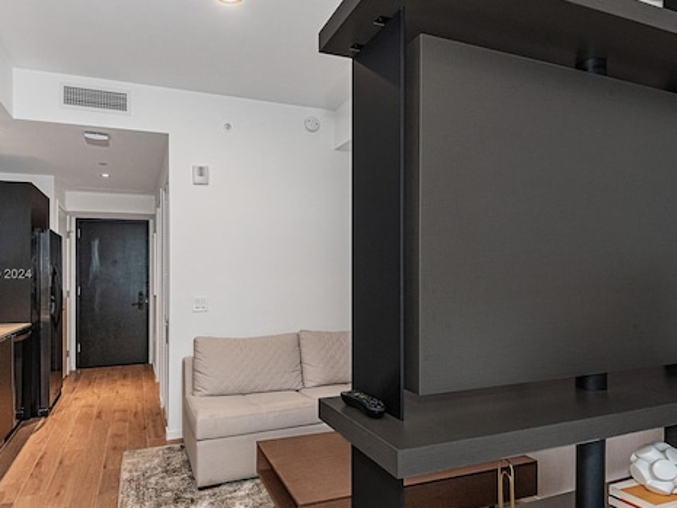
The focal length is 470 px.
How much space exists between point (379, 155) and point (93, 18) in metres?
2.48

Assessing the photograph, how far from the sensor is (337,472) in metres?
2.22

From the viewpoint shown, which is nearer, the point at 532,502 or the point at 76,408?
the point at 532,502

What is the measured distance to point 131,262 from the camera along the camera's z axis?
21.9 feet

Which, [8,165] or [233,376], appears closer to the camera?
[233,376]

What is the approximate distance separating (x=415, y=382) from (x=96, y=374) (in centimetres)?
622

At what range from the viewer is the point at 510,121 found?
1008 mm

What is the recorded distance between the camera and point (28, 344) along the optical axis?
4.04 m

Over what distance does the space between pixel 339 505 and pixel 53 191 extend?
4588 millimetres

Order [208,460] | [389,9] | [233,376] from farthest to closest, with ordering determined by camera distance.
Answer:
[233,376] → [208,460] → [389,9]

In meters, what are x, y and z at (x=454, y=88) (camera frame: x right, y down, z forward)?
(0.22, -0.32, 0.94)

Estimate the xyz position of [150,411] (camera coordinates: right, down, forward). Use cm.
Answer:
(-184, 154, 442)

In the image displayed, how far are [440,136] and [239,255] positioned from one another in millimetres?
3082

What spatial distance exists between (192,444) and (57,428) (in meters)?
1.79

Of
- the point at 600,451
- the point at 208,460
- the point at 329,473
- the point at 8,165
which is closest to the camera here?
the point at 600,451

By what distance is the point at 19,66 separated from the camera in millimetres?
3133

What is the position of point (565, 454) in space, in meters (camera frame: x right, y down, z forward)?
(1.17, 1.04, 2.45)

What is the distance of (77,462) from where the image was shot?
317cm

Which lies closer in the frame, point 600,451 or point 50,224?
point 600,451

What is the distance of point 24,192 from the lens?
400 centimetres

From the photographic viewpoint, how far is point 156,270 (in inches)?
221

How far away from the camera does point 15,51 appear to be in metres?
2.94

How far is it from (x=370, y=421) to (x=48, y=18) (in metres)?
2.90
